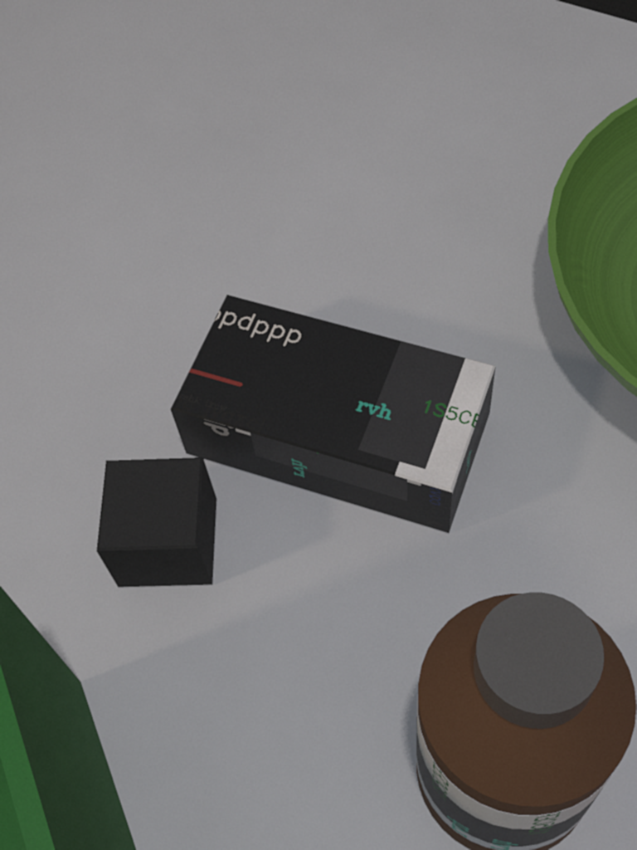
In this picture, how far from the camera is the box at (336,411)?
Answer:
approx. 402 millimeters
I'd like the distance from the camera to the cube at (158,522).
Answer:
approx. 385 millimeters
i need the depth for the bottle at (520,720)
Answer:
approx. 271 millimeters
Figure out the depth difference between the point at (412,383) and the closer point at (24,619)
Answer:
approx. 71 millimeters
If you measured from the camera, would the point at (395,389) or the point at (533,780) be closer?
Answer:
the point at (533,780)
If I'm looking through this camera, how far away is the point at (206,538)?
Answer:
approx. 400 millimeters
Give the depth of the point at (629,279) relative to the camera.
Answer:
approx. 456 millimeters
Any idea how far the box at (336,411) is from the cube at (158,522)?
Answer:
approx. 74 millimeters
